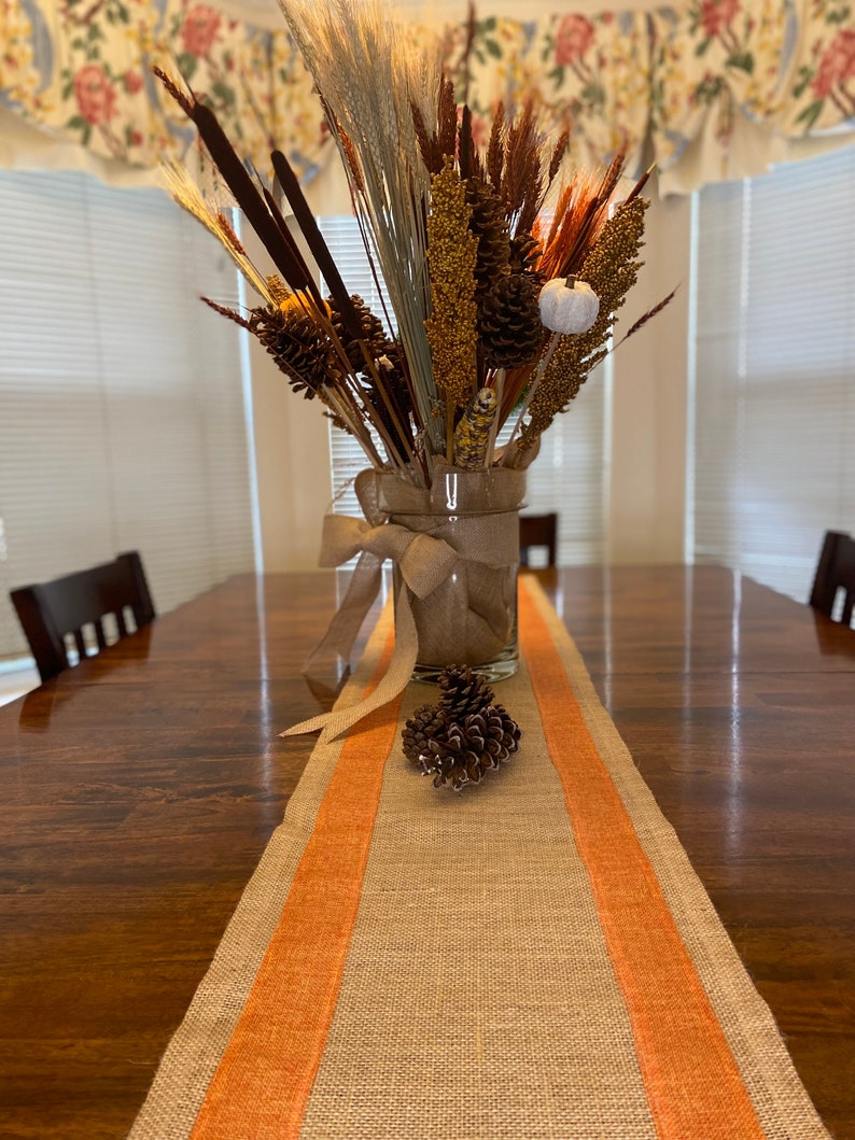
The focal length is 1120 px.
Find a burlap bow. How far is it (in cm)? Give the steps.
Position in the image: (411, 565)
Edges: (293, 734), (468, 475)
Span in the image = sqrt((468 - 293)**2 + (734 - 475)**2) = 313 px
Real span ~ 28.3 cm
Depth = focal length * real span / span in the image = 1120 * 28.3 / 313 = 101.3 cm
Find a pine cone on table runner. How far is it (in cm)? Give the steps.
Position in the image: (461, 732)
Edges: (433, 785), (487, 688)
Span in the image = sqrt((487 - 433)**2 + (785 - 688)**2) = 111 px
Real span ~ 8.3 cm
Depth = focal length * real span / span in the image = 1120 * 8.3 / 111 = 83.7 cm
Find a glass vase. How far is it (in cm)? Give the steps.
Position in the image: (474, 572)
Edges: (456, 468), (474, 672)
Span in the image = sqrt((474 - 456)**2 + (672 - 468)**2) = 205 px
Real span ~ 18.4 cm
Depth = focal length * real span / span in the image = 1120 * 18.4 / 205 = 100.5 cm
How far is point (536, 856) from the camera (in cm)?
72.7
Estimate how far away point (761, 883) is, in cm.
70.5
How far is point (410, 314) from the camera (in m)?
0.942
